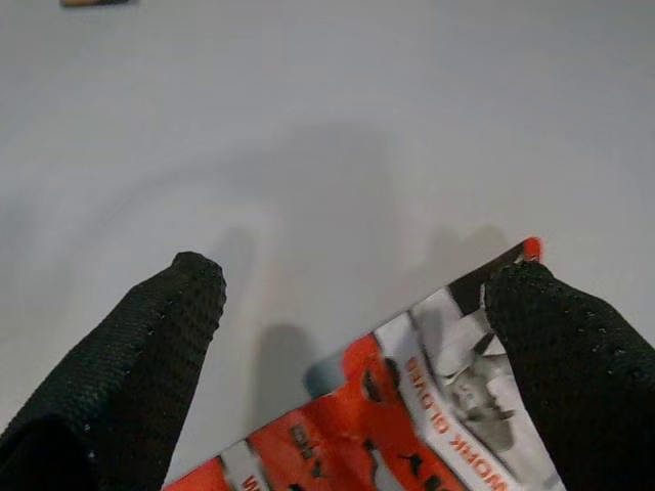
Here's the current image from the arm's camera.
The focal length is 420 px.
Given the spot at pixel (37, 439) and the spot at pixel (312, 125), return the one closer to the camera.
Answer: the spot at pixel (37, 439)
Given the spot at pixel (596, 427) and the spot at pixel (303, 139), return the one closer to the camera.
Answer: the spot at pixel (596, 427)
Given the spot at pixel (383, 407) and the spot at pixel (194, 341), return the one closer to the camera.
Answer: the spot at pixel (194, 341)
What's the range from the camera to the spot at pixel (418, 420)? No need to be exact.
Answer: 120 mm
Now find how far the spot at pixel (194, 341) is from the spot at pixel (37, 439). No need to be exact.
Answer: 31 mm
Measure how far the spot at pixel (418, 420) and the spot at pixel (312, 125) are from each other. No need to be exact.
Answer: 134 mm
